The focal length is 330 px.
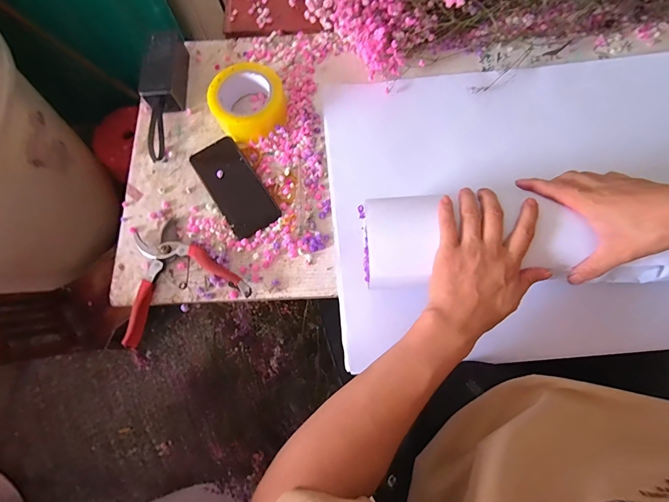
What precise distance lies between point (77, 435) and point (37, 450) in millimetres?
154

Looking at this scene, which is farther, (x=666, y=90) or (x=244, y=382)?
(x=244, y=382)

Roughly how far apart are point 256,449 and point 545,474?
0.752m

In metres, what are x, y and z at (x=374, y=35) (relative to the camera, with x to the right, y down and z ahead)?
(0.062, -0.337, 0.522)

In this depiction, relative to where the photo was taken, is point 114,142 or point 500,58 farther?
point 114,142

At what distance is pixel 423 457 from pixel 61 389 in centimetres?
116.3

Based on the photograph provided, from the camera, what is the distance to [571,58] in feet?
1.878

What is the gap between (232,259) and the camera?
48.2cm

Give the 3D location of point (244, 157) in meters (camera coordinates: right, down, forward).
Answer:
(-0.141, -0.146, 0.521)

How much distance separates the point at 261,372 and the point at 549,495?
0.776m

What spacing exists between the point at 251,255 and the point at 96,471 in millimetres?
968

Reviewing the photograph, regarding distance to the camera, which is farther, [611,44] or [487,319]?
[611,44]

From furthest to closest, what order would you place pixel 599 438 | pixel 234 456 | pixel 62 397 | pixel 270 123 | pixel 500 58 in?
pixel 62 397
pixel 234 456
pixel 500 58
pixel 270 123
pixel 599 438

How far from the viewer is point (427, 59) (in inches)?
22.86

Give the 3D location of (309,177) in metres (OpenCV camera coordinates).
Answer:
(-0.039, -0.113, 0.513)

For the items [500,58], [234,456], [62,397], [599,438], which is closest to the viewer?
[599,438]

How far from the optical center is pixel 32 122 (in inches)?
30.13

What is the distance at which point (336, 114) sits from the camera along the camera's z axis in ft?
1.779

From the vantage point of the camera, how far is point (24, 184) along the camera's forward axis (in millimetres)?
766

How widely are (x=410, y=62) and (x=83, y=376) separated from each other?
1.233m

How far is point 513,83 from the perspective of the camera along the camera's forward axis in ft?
1.782

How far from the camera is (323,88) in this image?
0.564m

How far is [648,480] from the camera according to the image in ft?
0.735
